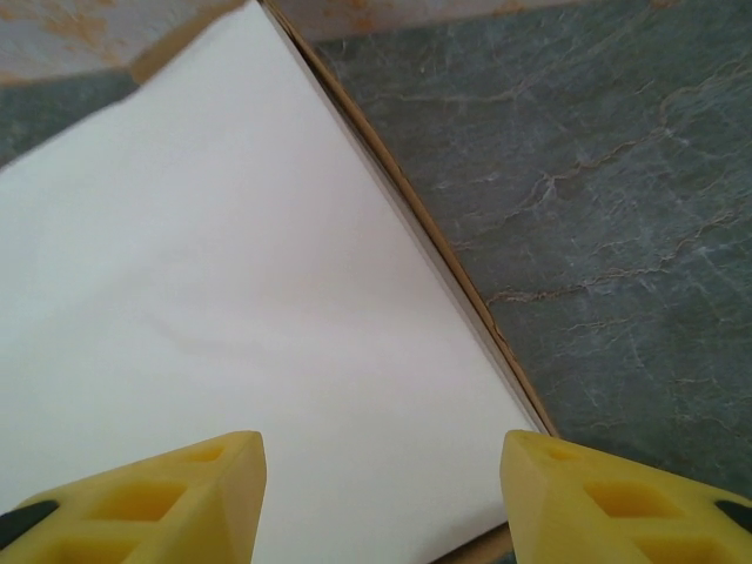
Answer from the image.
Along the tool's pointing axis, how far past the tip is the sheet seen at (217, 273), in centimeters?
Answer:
7.8
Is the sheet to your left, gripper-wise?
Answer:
yep
